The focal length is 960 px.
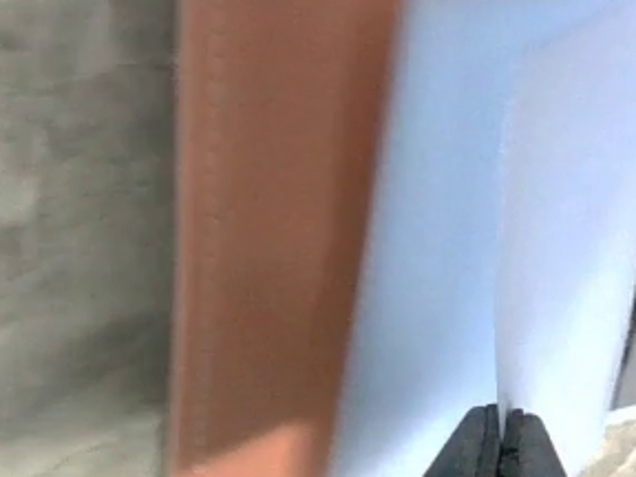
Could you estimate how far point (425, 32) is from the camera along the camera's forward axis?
5.26 inches

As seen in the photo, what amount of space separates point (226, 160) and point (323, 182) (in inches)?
0.60

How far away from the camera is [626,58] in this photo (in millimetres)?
143

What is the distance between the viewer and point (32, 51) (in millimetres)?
122

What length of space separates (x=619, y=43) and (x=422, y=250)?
0.143 ft

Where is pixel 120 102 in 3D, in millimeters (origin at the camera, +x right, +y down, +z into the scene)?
(-23, -17, 129)

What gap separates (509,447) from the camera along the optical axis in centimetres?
11.9

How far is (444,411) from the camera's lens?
0.154 metres

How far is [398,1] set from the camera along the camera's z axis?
13.7 cm

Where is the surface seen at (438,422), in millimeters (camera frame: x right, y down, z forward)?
(20, 30, 155)

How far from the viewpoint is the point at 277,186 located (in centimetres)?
14.4

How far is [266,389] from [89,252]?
3.8cm

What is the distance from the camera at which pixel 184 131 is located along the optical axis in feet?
0.439

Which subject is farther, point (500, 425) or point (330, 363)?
point (330, 363)

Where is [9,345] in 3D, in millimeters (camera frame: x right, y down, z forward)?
(-40, 15, 139)

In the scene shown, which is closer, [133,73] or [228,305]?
[133,73]

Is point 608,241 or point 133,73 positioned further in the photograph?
point 608,241

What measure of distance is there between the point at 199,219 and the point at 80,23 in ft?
0.102

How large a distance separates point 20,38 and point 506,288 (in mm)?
74

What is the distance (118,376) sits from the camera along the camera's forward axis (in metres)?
0.148

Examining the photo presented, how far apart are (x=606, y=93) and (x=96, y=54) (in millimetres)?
72
